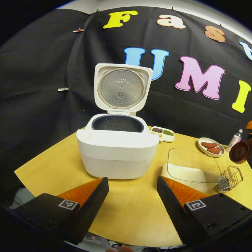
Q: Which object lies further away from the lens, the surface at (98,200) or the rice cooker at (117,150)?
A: The rice cooker at (117,150)
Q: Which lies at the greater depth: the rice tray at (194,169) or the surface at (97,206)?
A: The rice tray at (194,169)
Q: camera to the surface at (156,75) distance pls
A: Approx. 69.2 cm
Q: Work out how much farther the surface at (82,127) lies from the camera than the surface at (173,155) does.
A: Approx. 53.1 cm
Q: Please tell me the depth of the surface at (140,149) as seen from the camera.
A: Approx. 26.2 cm
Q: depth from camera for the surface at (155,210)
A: Approx. 23.2 cm
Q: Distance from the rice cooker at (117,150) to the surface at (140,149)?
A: Approx. 5.7 cm
